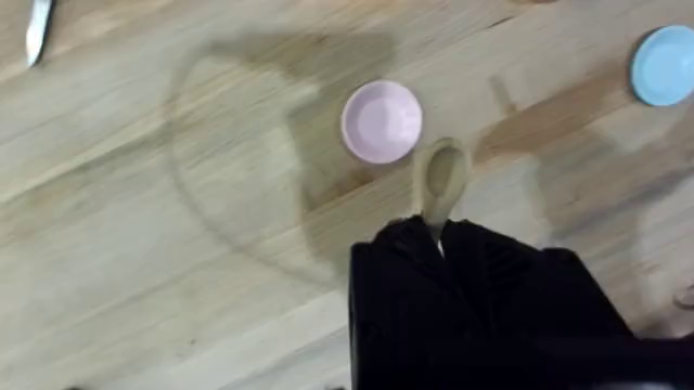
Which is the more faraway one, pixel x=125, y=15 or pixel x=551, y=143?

pixel x=551, y=143

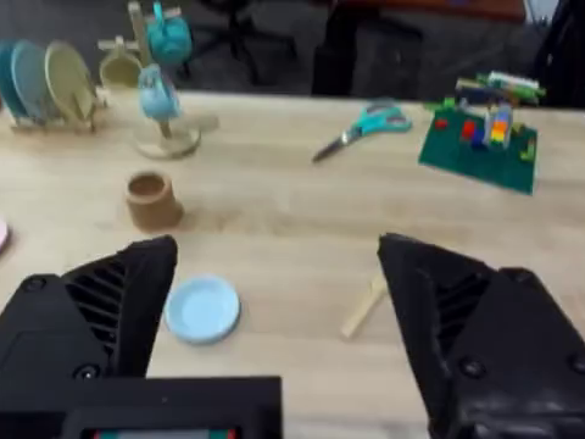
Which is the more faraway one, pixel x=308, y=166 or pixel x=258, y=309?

pixel x=308, y=166

